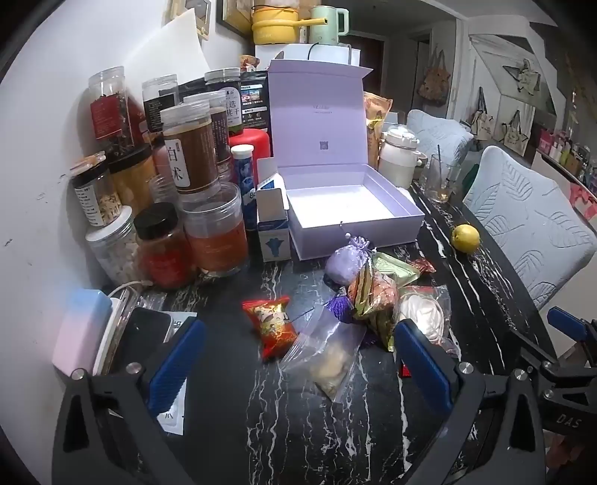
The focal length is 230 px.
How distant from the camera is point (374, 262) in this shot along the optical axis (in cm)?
32.4

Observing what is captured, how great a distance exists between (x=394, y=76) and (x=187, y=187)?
378.1cm

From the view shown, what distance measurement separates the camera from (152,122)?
249 mm

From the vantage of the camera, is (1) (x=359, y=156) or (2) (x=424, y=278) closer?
(2) (x=424, y=278)

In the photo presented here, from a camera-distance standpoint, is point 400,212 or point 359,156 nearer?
point 400,212

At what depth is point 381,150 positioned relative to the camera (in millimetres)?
484

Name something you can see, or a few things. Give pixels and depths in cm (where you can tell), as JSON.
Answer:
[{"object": "red patterned pouch", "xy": [271, 327], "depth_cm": 22.4}, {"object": "clear zip bag", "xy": [328, 354]}, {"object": "lilac sachet", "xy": [345, 261], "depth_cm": 29.6}, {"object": "small white carton", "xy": [272, 224], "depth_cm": 29.4}, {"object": "black marble table", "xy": [261, 429], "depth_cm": 17.0}]

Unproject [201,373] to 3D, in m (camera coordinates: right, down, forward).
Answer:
(-0.104, 0.132, 0.209)

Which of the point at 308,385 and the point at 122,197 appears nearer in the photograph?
the point at 308,385

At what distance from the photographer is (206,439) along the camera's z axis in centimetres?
15.4

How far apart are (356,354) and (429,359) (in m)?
0.181

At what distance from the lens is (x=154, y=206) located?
255 millimetres

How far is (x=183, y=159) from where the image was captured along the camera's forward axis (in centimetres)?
21.4

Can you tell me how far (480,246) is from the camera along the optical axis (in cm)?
38.2

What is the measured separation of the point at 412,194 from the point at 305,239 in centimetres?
37.5

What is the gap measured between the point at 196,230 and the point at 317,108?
370 millimetres

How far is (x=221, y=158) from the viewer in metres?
0.285

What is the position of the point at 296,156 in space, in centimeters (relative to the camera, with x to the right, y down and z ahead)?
(-0.2, -20.4, 45.6)
